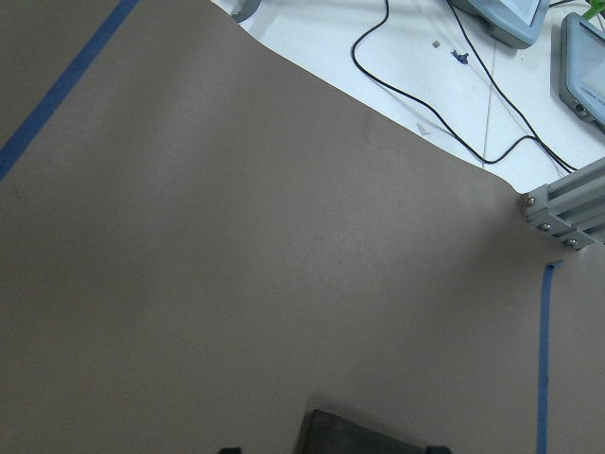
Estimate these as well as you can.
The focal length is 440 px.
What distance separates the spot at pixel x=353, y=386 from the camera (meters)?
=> 0.278 meters.
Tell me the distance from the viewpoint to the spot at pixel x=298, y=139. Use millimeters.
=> 329 millimeters.
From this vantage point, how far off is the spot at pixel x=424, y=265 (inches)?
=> 13.2 inches.
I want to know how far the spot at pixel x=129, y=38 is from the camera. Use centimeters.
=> 30.1 centimeters.
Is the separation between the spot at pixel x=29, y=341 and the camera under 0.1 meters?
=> No.
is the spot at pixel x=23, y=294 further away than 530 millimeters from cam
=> No.
